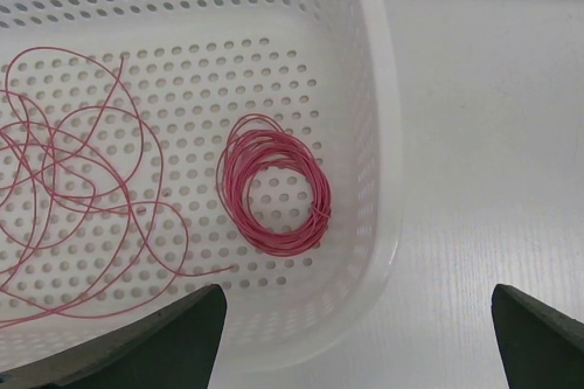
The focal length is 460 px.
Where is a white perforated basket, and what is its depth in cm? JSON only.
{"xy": [222, 37], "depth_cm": 30.6}
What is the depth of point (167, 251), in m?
0.298
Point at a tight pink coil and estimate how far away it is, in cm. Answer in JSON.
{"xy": [254, 151], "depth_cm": 29.1}
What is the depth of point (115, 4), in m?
0.290
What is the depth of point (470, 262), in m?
0.295
